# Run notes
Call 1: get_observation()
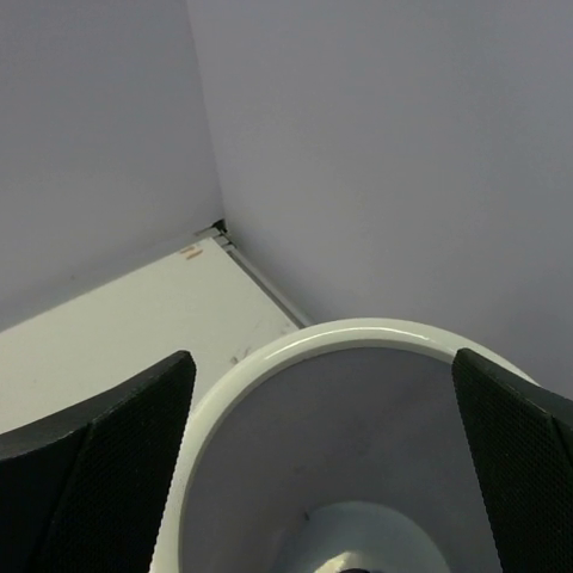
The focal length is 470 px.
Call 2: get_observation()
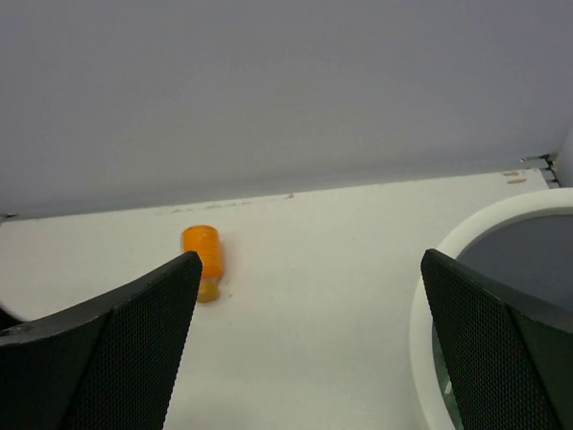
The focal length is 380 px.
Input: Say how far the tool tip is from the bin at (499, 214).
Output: 20.0 centimetres.
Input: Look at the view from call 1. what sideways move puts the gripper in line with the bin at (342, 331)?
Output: Right by 1.2 centimetres.
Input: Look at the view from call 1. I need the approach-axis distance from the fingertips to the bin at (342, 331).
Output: 11.2 centimetres.
